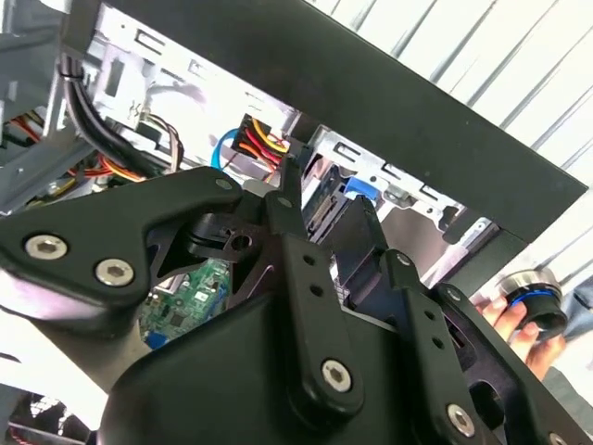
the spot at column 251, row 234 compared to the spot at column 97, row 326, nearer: The spot at column 97, row 326.
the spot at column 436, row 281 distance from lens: 201 millimeters.
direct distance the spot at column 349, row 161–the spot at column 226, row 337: 113 millimeters.
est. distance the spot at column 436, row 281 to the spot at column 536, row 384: 110 millimeters.
